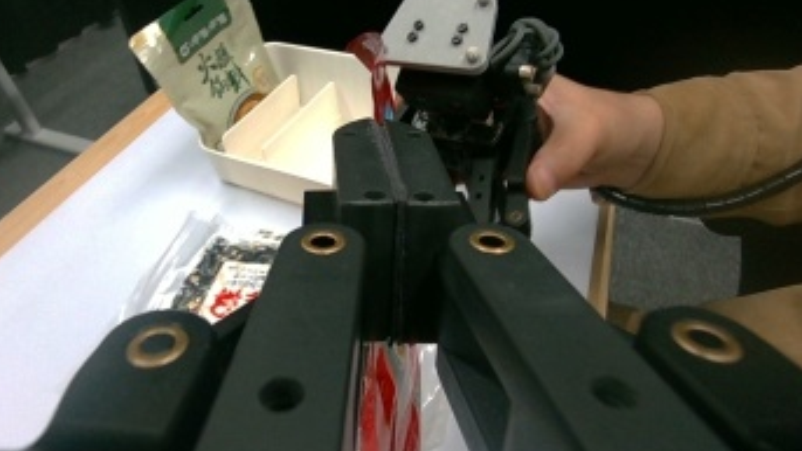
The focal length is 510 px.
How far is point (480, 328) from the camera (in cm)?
6.7
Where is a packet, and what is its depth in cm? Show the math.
Pixel: (199, 52)
Edge pixels: (181, 3), (253, 104)
Size in pixels = √((253 − 181)² + (104 − 3)²) = 124 px
True size ≈ 12.2 cm
Depth = focal length × true size ÷ size in pixels = 510 × 12.2 ÷ 124 = 50.2 cm
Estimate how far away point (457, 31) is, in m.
0.230
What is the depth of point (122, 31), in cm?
247.8
